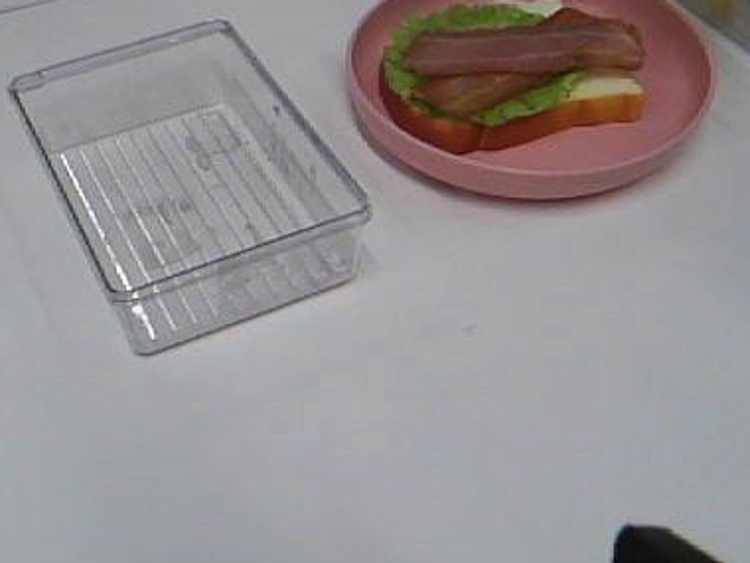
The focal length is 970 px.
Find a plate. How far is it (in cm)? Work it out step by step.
Location: (579, 160)
Edge pixels: (350, 80), (713, 80)
Size in pixels = 713 - 350 = 363 px
True size ≈ 20.4 cm
Distance from the camera = focal length × true size / size in pixels = 970 × 20.4 / 363 = 54.5 cm
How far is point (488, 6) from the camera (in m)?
0.609
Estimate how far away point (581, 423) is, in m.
0.436
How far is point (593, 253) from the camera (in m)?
0.506
